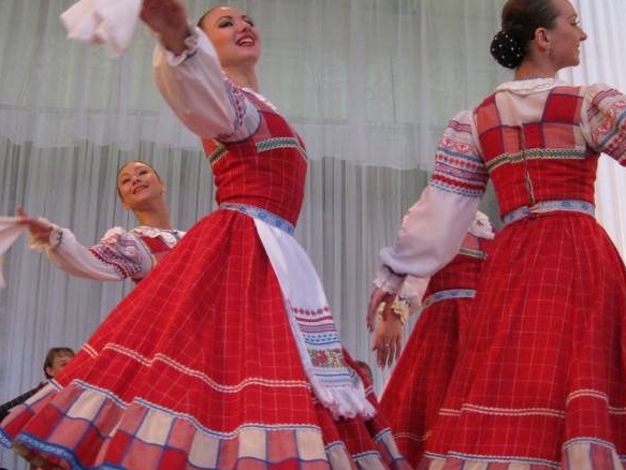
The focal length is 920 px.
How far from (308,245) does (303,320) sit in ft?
13.8

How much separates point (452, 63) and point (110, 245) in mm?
4121

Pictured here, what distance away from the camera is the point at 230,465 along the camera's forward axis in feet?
6.53

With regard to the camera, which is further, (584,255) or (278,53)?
(278,53)

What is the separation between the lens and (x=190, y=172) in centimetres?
660

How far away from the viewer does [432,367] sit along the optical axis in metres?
2.97

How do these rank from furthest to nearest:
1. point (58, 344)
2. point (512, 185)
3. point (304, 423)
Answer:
1. point (58, 344)
2. point (512, 185)
3. point (304, 423)

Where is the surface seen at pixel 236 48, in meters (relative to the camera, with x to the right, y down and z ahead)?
(-0.22, -0.53, 2.66)

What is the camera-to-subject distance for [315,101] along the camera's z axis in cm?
642

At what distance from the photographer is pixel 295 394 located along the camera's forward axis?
2.10m

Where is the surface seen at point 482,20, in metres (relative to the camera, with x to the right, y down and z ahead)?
(1.21, -1.52, 6.61)

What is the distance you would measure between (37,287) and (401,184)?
268cm

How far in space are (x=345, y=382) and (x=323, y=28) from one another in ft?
15.2

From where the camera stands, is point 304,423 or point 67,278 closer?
point 304,423

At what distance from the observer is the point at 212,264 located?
2.29 meters

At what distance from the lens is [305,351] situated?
7.32ft

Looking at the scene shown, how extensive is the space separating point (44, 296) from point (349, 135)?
2357mm

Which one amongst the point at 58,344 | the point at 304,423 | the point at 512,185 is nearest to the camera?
the point at 304,423

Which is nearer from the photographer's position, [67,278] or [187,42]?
[187,42]

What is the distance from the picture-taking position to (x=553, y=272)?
2.31 m

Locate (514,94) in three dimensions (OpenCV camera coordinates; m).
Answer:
(0.55, -0.38, 2.53)

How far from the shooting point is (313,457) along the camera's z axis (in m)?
1.99

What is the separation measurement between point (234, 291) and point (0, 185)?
4.62 m
